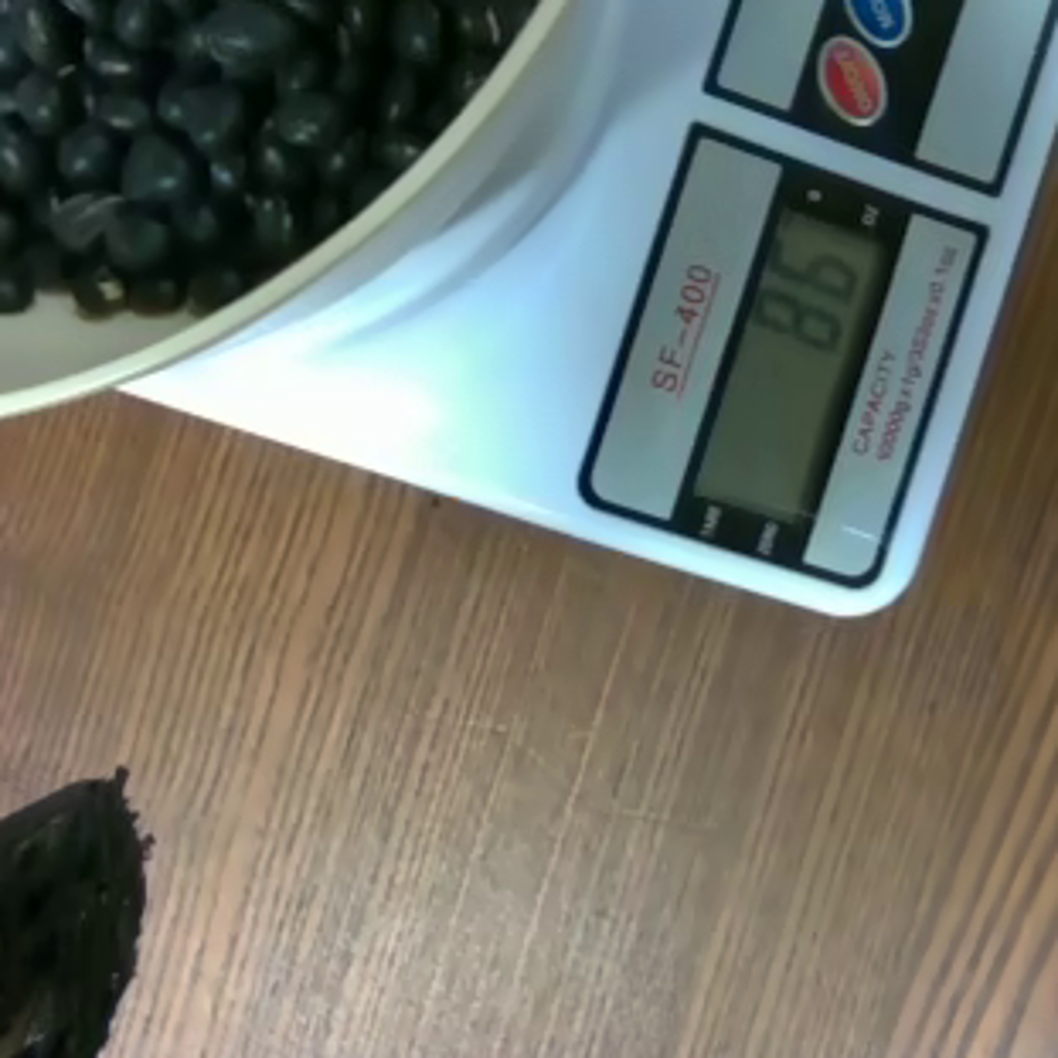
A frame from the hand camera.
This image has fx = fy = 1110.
grip width for the display (millimeters) ... 20
the display major axis length (millimeters) ... 52
depth to the scale (millimeters) ... 189
distance between the display near x=818, y=297 and the scale near x=658, y=365 (millimeters) ... 30
depth reading for the display (millimeters) ... 192
